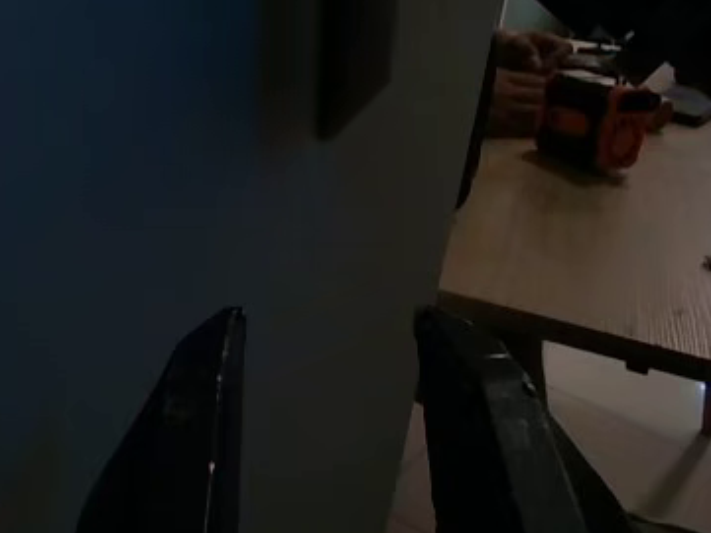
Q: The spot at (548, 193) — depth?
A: Around 81.1 cm.
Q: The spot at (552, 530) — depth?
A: Around 7.0 cm.
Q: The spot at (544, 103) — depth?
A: Around 84.9 cm.
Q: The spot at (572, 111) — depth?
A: Around 83.9 cm.
